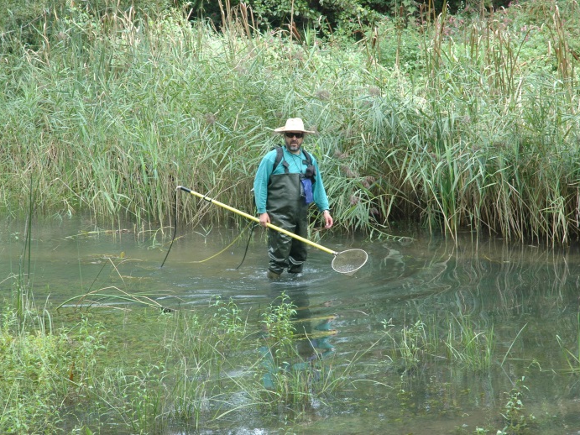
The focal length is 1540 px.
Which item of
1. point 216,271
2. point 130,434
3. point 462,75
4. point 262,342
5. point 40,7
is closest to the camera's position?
point 130,434

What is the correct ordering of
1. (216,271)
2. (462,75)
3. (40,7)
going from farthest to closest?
(40,7), (462,75), (216,271)

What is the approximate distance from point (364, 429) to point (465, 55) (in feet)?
35.9

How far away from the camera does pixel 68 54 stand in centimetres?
2178

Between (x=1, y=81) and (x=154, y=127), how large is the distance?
4007mm

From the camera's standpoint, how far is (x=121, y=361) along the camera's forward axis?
965cm

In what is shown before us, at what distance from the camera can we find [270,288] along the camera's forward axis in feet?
45.9

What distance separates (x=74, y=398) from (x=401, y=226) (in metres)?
10.6

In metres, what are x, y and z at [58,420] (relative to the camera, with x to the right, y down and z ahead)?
(-1.19, 1.04, 7.94)

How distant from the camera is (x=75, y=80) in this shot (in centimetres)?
2087

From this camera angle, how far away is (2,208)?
64.7ft

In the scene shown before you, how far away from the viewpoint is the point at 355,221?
1878cm

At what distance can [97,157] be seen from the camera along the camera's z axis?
1942 centimetres

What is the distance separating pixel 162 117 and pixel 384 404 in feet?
36.8

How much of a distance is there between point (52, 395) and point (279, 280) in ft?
20.7

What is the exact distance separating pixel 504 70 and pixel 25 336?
1015 cm

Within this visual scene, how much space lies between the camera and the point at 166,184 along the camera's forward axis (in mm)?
18554

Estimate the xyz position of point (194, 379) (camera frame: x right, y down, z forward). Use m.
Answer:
(-0.54, 0.92, 8.77)

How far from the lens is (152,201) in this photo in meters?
18.9

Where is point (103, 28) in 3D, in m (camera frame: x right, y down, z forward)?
(-2.63, -2.66, 21.84)

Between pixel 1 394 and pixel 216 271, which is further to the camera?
pixel 216 271

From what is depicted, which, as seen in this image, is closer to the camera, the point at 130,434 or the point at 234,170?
the point at 130,434
